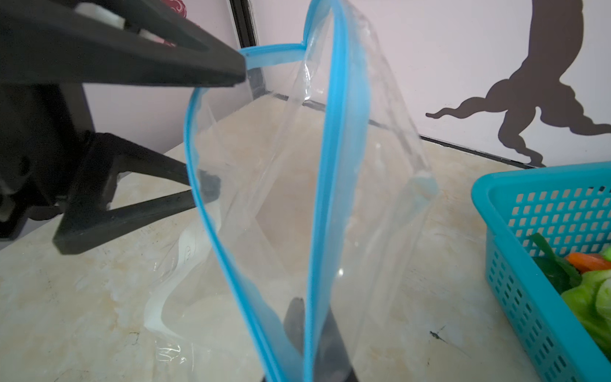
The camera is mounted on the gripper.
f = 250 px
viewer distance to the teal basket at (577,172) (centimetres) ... 22
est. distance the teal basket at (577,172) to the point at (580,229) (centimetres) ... 7
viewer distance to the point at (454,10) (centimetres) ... 35
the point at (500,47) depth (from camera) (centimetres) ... 35
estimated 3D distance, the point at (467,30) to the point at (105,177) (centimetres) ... 48
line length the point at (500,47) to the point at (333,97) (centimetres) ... 43
